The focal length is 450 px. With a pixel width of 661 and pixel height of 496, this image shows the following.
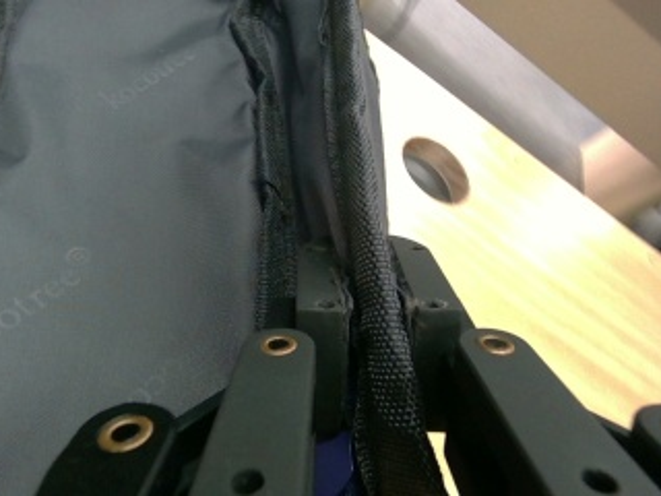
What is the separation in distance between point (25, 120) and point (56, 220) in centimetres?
3.4

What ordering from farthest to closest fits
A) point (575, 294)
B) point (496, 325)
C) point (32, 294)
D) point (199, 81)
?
point (575, 294)
point (496, 325)
point (199, 81)
point (32, 294)

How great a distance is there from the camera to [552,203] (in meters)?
0.312

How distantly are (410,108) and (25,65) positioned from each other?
209 mm

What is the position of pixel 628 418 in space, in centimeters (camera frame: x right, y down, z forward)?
(15.9, 9.1, 24.0)

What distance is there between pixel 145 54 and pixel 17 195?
0.085 meters

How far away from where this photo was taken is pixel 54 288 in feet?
0.322

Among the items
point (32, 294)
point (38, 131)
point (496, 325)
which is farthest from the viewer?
point (496, 325)

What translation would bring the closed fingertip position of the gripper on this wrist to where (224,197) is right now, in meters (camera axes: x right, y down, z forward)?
(-0.041, -0.023, 0.030)

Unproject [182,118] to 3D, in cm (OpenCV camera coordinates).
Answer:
(-5.3, -4.6, 15.9)

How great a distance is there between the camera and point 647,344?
28.4cm

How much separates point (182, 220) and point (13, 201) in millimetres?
42

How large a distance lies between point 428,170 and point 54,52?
0.203 metres

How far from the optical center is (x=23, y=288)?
0.313 ft

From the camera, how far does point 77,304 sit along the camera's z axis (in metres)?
0.099

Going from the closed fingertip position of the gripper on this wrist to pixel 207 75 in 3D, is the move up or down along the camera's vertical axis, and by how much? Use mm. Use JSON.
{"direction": "up", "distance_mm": 73}

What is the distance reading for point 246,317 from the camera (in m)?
0.121

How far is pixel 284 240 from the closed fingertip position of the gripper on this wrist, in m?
0.031

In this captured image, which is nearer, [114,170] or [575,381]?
[114,170]

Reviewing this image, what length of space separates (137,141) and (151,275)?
5.2 cm

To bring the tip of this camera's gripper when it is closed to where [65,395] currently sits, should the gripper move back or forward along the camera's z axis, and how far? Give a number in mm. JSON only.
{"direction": "back", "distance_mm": 22}

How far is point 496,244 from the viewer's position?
260 millimetres

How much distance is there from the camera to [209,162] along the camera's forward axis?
0.151 metres

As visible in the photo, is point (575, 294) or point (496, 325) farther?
point (575, 294)

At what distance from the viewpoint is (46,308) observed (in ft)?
0.314

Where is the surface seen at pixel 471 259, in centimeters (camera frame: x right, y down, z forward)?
(7.6, 0.6, 24.2)

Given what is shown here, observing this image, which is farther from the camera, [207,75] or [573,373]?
[573,373]
